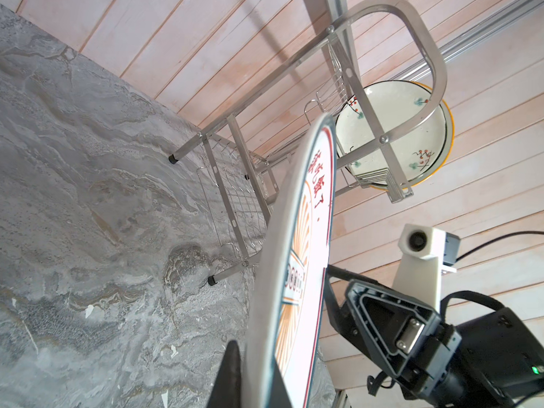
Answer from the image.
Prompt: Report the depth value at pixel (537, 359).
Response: 22.9 cm.

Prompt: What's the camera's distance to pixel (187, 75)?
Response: 49.7 cm.

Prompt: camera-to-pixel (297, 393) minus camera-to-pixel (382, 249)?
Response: -60.9 cm.

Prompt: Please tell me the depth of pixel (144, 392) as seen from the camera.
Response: 25.2 cm.

